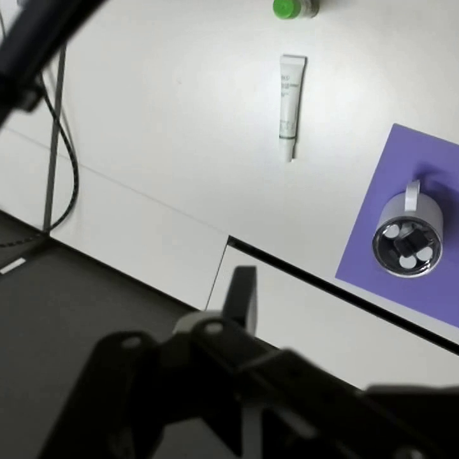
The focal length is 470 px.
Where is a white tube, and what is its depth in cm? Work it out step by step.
Pixel: (292, 62)
Opposite edges: (281, 151), (294, 56)
Apparent size = √((294 - 281)² + (151 - 56)²) = 96 px
Actual size ≈ 13.1 cm
Depth = focal length · actual size / apparent size = 470 · 13.1 / 96 = 64.1 cm
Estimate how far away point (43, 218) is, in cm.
89.1
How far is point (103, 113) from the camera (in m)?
0.751
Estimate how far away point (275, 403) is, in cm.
8.6
